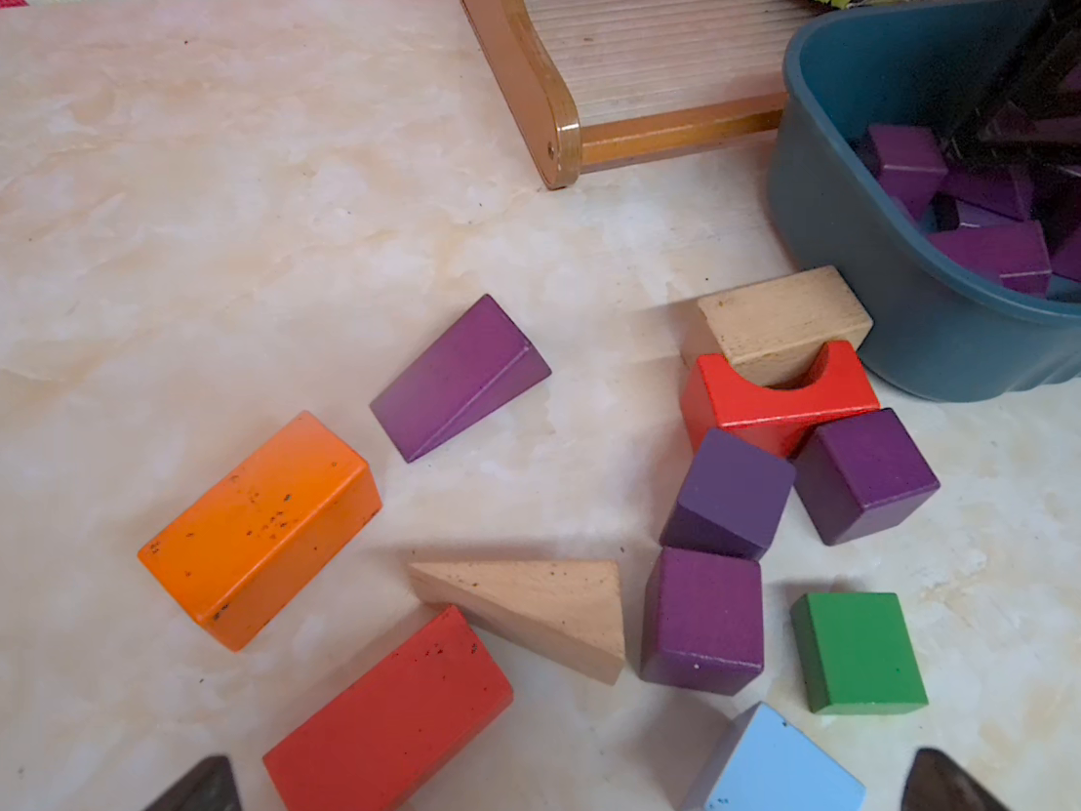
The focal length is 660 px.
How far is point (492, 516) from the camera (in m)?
0.222
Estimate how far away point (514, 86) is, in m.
0.323
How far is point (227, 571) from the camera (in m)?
0.178
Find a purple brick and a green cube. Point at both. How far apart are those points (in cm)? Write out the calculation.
Purple brick: at (480, 364), depth ~ 23.2 cm
Green cube: at (851, 628), depth ~ 19.5 cm
Offset across the image ~ 13.8 cm
Depth offset = 23.2 - 19.5 = 3.7 cm
Distance = sqrt(offset across the image**2 + depth offset**2) = sqrt(13.8**2 + 3.7**2) = 14.3 cm
